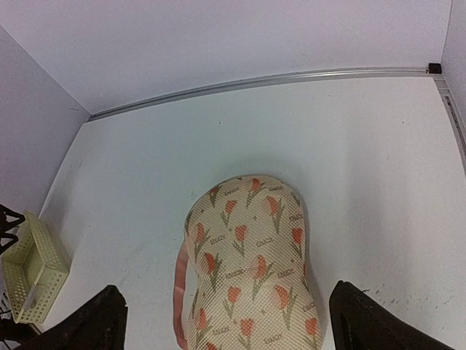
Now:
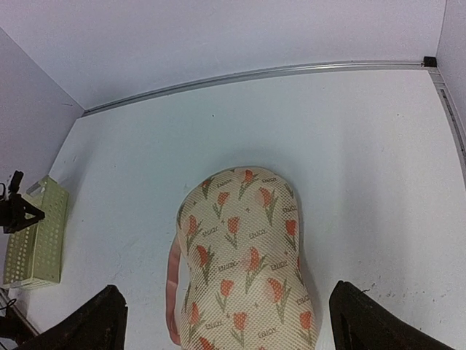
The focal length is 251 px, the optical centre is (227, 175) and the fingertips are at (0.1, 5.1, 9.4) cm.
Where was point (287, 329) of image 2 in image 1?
[293, 335]
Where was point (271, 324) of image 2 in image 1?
[278, 330]
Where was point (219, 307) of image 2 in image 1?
[226, 313]
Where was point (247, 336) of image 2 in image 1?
[254, 342]
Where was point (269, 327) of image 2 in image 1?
[275, 333]
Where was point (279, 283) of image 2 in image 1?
[285, 290]
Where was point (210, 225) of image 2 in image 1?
[217, 233]
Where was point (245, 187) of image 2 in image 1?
[252, 196]
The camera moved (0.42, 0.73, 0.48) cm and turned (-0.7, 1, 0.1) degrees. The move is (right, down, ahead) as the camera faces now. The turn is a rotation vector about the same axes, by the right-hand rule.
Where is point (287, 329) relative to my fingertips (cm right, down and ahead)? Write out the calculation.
Match in image 1: (293, 335)
Lens distortion: too large to triangulate
Depth by eye ~ 23.5 cm
Right of the camera ~ 6.5 cm
Down from the camera ~ 16.9 cm
Offset = (right, down, depth) - fingertips = (6.5, 16.9, 23.5) - (0.1, 5.1, 9.4) = (6.4, 11.8, 14.1) cm
If I closed now, would that point be between the fingertips? no
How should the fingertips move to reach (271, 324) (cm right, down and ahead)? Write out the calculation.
Match in image 1: (278, 330)
Lens distortion: too large to triangulate
Depth by eye ~ 24.3 cm
Right of the camera ~ 4.9 cm
Down from the camera ~ 16.6 cm
Offset = (right, down, depth) - fingertips = (4.9, 16.6, 24.3) - (0.1, 5.1, 9.4) = (4.8, 11.5, 14.9) cm
If I closed now, would that point be between the fingertips? no
